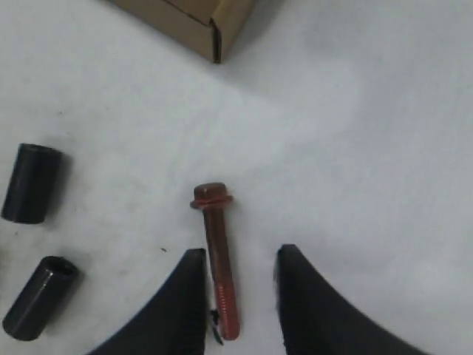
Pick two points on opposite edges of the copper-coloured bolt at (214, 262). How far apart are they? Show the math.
Real span ≈ 5.9 cm
Endpoints: (210, 183), (218, 311)
Apparent span = √((218 - 210)² + (311 - 183)²) = 128 px
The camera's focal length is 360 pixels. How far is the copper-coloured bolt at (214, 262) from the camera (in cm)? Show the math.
Depth = focal length × real span / apparent span = 360 × 5.9 / 128 = 16.6 cm
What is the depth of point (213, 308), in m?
0.170
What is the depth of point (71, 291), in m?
0.169
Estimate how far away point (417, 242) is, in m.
0.172
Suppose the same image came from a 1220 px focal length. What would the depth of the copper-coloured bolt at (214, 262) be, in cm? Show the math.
Depth = focal length × real span / apparent span = 1220 × 5.9 / 128 = 56.2 cm
